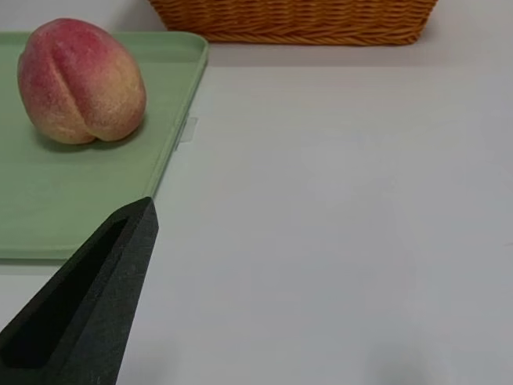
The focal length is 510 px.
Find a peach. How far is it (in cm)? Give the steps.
Location: (82, 82)
Edge pixels: (75, 19), (87, 143)
Size in the image = √((87 − 75)² + (143 − 19)²) = 125 px
True size ≈ 7.2 cm
Depth = focal length × true size ÷ size in the image = 510 × 7.2 ÷ 125 = 29.4 cm
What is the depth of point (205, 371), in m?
0.211
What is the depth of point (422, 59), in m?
0.427
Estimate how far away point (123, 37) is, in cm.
43.9
